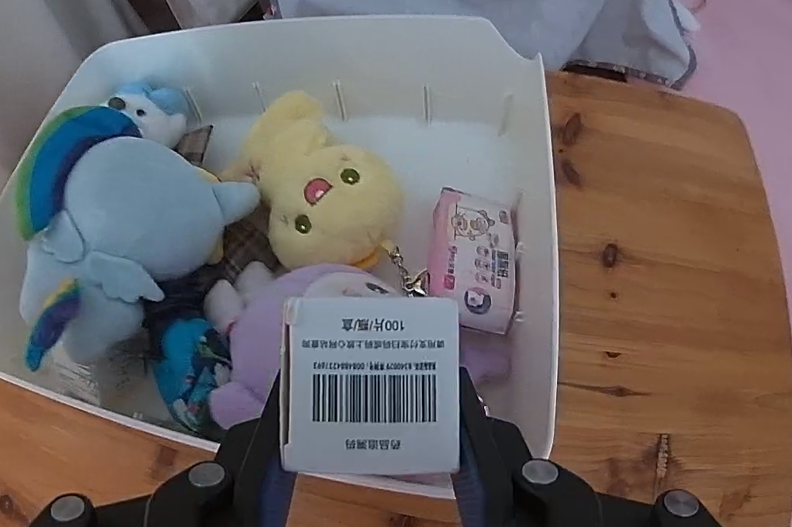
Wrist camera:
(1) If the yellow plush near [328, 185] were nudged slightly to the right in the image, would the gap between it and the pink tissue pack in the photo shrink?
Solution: yes
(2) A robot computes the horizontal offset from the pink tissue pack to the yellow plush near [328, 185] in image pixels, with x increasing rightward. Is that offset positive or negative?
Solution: negative
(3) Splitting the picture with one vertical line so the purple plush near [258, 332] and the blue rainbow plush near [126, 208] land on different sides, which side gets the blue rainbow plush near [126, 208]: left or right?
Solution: left
